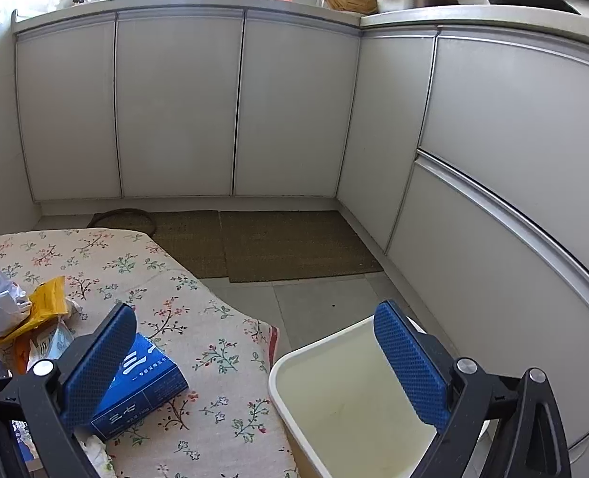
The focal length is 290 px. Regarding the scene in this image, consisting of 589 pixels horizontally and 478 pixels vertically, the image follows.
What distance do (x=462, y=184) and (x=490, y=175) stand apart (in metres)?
0.077

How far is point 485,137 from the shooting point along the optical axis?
45.6 centimetres

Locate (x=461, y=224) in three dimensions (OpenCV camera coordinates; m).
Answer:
(0.355, -0.026, 0.545)

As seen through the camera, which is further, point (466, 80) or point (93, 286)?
point (466, 80)

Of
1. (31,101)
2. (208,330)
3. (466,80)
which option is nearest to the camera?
(208,330)

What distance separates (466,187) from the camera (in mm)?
524

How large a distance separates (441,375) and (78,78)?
3.405ft

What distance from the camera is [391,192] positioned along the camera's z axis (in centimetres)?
79.0

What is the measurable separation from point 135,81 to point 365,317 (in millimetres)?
946

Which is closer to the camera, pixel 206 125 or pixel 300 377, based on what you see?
pixel 300 377

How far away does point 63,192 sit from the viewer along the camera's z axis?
806 millimetres

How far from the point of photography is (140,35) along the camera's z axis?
619mm

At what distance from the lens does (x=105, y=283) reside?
0.333m

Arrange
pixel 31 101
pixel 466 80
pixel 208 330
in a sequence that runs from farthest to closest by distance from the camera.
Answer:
pixel 31 101 → pixel 466 80 → pixel 208 330

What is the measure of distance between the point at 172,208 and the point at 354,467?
965 millimetres

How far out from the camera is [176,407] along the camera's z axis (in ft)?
0.750

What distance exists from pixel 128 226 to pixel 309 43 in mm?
863

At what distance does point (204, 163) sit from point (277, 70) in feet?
1.287

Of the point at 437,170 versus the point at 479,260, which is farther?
the point at 437,170

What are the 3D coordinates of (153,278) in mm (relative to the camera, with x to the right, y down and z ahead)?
(-191, 56, 364)

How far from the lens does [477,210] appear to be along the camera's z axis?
50.0cm

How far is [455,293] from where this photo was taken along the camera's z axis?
561 mm

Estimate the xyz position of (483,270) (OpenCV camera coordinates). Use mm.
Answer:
(376, 66, 489)
